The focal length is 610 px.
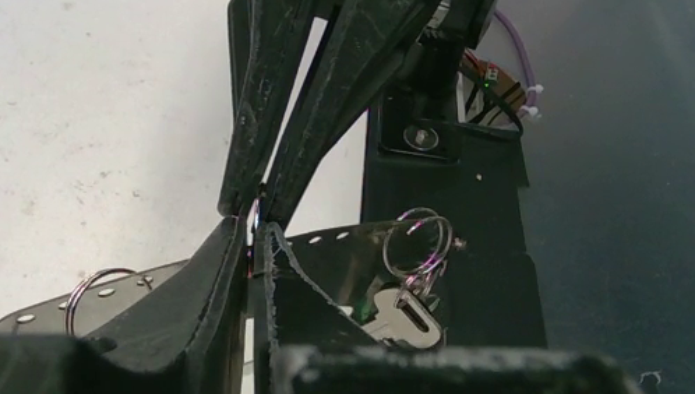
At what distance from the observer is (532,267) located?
1.553 ft

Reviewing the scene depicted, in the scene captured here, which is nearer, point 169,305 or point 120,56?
point 169,305

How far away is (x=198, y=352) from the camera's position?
7.2 centimetres

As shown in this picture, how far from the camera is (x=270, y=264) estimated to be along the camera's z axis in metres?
0.111

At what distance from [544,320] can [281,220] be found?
0.347 meters

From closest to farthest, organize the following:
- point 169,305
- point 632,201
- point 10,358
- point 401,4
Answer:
point 10,358 < point 169,305 < point 401,4 < point 632,201

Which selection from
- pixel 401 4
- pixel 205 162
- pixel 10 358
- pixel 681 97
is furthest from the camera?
pixel 681 97

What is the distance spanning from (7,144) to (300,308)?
0.470 meters

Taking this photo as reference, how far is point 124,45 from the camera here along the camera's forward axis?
0.561 meters

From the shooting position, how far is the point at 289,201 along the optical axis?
147 mm

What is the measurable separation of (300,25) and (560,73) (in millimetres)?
549

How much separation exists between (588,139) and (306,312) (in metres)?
0.539

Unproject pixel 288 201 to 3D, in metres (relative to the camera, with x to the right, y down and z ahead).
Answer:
(-0.015, 0.001, 0.147)

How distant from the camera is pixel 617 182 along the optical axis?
547 mm

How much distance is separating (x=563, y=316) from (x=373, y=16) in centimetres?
37.2

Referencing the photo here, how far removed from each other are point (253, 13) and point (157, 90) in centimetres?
42.2

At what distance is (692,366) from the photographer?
44.8cm

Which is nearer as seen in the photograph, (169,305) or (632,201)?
(169,305)

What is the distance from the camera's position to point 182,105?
52.4 cm

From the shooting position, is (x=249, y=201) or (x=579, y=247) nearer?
(x=249, y=201)

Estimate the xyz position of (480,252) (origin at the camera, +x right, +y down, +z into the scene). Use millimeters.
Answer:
(99, 41, 473)

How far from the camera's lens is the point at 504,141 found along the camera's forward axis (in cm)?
55.3

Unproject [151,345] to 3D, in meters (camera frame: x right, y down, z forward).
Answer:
(-0.024, 0.018, 0.073)
